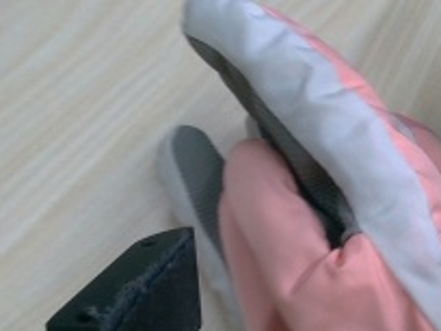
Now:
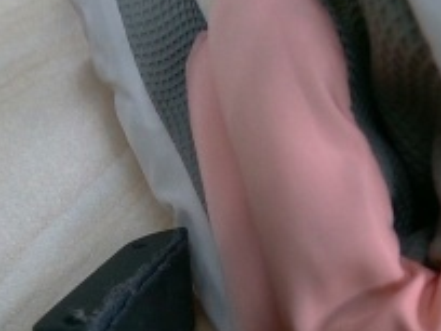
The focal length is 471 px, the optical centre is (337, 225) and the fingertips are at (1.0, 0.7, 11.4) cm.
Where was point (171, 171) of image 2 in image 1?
[220, 272]
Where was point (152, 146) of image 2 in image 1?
[208, 258]
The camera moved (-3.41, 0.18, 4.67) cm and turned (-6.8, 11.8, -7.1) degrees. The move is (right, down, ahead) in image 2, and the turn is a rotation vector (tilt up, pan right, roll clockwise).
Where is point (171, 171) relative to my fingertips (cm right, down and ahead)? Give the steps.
In image 1: (220, 272)
Lens distortion: small
With the camera's turn undone = (220, 272) rotated by (6.8, -11.8, 7.1) degrees = (109, 195)
Parallax in x = 109 − 171 = -62 px
Pixels from centre = 109 − 337 = -228 px
Depth = (focal length × move right − pixels from centre × move ahead) ÷ parallax = (471 × (-3.41) − (-228) × 4.67) ÷ (-62) = (-1606.11 − (-1064.76)) ÷ (-62) = -541.35 ÷ (-62) = 8.7 cm
Right of the camera = (x − centre x) × depth ÷ focal length = (171 − 337) × 8.7 ÷ 471 = -3.1 cm
Down from the camera = (y − centre y) × depth ÷ focal length = (171 − 225) × 8.7 ÷ 471 = -1.0 cm
Offset = (right, down, depth) − fingertips = (-3.1, -1.0, 8.7) − (1.0, 0.7, 11.4) = (-4.1, -1.7, -2.7) cm
Between the fingers? no
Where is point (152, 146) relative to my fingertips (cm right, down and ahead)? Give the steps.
In image 1: (208, 258)
Lens distortion: small
With the camera's turn undone = (208, 258) rotated by (6.8, -11.8, 7.1) degrees = (96, 178)
Parallax in x = 96 − 152 = -56 px
Pixels from centre = 96 − 337 = -241 px
Depth = (focal length × move right − pixels from centre × move ahead) ÷ parallax = (471 × (-3.41) − (-241) × 4.67) ÷ (-56) = (-1606.11 − (-1125.47)) ÷ (-56) = -480.64 ÷ (-56) = 8.6 cm
Right of the camera = (x − centre x) × depth ÷ focal length = (152 − 337) × 8.6 ÷ 471 = -3.4 cm
Down from the camera = (y − centre y) × depth ÷ focal length = (146 − 225) × 8.6 ÷ 471 = -1.4 cm
Offset = (right, down, depth) − fingertips = (-3.4, -1.4, 8.6) − (1.0, 0.7, 11.4) = (-4.4, -2.1, -2.8) cm
Between the fingers? no
